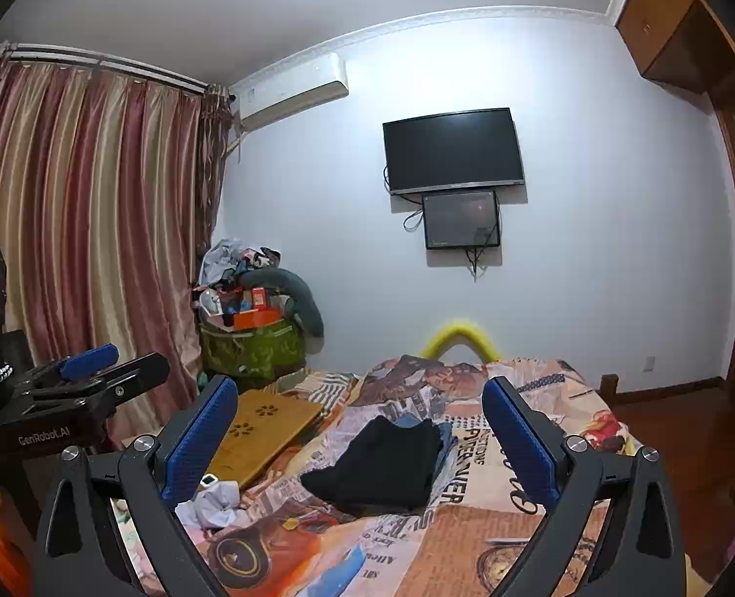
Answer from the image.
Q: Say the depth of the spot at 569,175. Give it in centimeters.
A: ~126.2 centimeters.
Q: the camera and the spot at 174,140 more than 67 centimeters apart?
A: Yes.
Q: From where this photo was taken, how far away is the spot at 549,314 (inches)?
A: ~56.7 inches.
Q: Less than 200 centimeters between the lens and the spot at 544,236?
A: Yes.
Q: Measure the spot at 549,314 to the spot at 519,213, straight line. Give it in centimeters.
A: ~56.8 centimeters.
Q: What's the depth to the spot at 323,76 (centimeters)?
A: ~151.4 centimeters.
